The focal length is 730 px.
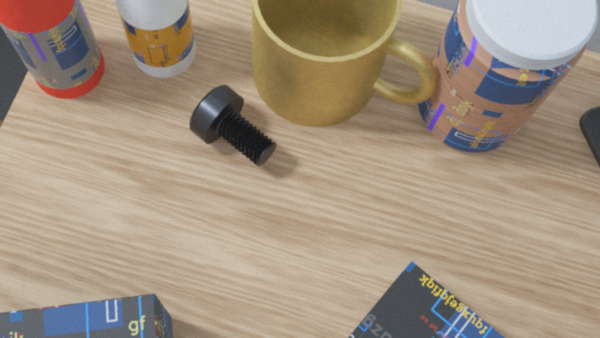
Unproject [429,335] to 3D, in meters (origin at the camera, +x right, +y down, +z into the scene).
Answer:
(0.074, 0.096, 0.418)

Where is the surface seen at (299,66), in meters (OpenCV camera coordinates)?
(0.000, -0.059, 0.418)

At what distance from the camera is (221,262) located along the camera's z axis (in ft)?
1.501

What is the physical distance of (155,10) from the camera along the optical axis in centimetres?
42.6

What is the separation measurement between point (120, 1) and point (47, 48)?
0.051 meters

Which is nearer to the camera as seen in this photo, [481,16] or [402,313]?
[481,16]

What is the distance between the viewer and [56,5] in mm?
400

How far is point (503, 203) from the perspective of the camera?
0.482m

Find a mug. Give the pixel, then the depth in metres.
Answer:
(330, 79), 0.427 metres

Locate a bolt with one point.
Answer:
(230, 125)

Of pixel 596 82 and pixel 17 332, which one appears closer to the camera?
pixel 17 332

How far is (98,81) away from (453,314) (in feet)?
0.907

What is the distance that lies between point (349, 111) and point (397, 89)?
35 mm

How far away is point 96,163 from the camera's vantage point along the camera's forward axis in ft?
1.559

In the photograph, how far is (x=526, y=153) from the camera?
49.5cm

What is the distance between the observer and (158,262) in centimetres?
45.5

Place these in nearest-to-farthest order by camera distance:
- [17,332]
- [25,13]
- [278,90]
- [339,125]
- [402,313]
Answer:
[17,332] < [25,13] < [402,313] < [278,90] < [339,125]

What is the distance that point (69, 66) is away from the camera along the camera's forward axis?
45.2 centimetres

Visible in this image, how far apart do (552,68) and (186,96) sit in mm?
238
